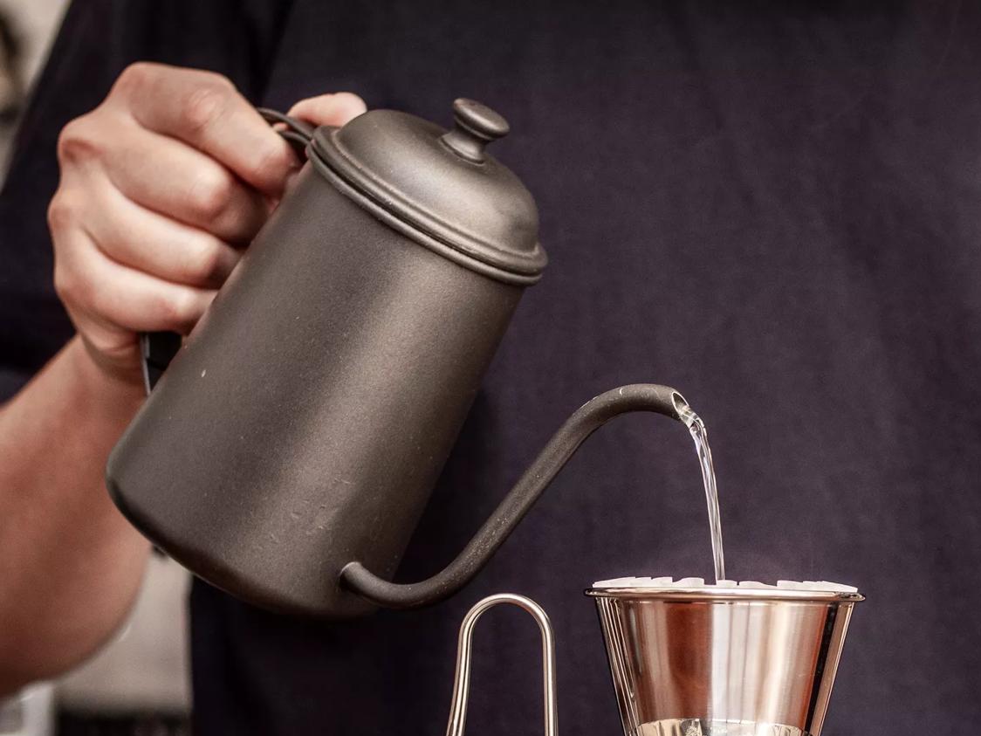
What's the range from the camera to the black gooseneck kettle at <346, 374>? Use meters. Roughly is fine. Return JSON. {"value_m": 0.83}
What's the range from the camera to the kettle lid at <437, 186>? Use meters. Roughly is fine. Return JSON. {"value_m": 0.82}
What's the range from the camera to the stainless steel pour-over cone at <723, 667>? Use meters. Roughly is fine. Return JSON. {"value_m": 0.78}
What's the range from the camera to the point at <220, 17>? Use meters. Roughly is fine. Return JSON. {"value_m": 1.08}
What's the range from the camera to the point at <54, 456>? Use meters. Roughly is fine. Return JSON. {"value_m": 1.03}
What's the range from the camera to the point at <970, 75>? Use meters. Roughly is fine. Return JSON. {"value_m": 1.04}
